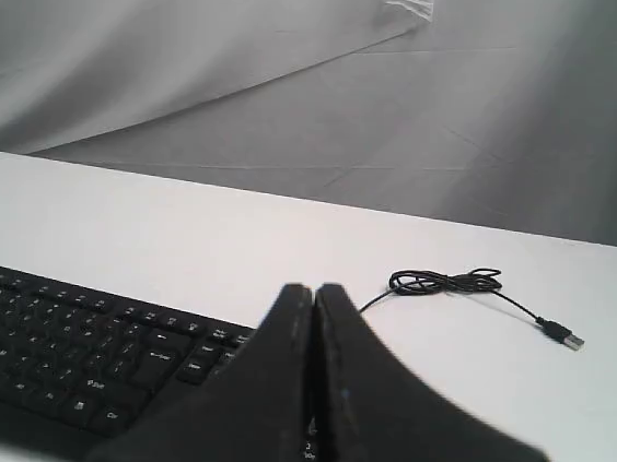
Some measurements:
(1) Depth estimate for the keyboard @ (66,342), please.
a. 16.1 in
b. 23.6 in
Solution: a.
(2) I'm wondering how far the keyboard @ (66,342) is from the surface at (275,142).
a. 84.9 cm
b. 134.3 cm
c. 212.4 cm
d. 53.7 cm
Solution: a.
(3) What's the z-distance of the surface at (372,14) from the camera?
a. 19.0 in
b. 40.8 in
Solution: b.
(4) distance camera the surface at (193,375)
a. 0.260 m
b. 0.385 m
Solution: b.
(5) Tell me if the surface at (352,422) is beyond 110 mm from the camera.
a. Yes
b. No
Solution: b.
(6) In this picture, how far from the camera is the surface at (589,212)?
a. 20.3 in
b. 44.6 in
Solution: b.
